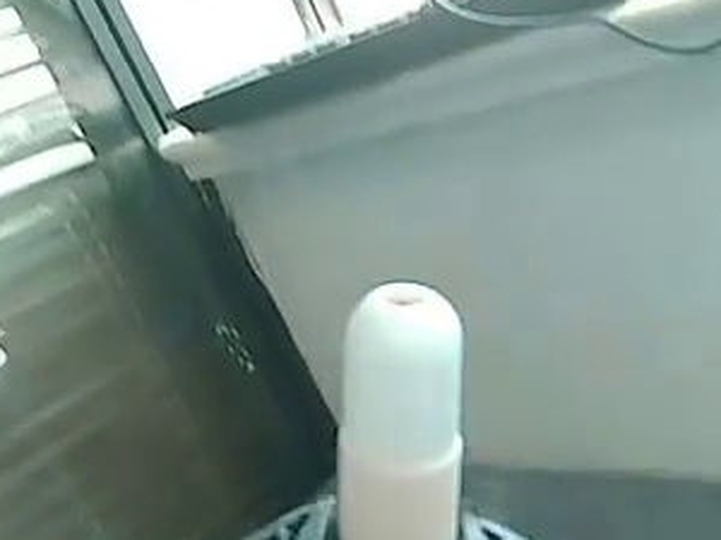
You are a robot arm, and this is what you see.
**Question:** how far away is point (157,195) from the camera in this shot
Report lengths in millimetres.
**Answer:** approximately 750 millimetres

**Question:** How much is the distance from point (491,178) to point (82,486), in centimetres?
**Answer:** approximately 33.5 centimetres

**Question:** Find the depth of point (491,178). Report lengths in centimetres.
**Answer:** approximately 59.7 centimetres

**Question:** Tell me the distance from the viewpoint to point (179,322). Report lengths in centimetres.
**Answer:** approximately 76.0 centimetres

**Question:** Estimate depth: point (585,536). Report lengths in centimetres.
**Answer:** approximately 59.7 centimetres

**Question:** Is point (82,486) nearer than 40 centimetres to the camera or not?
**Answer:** nope

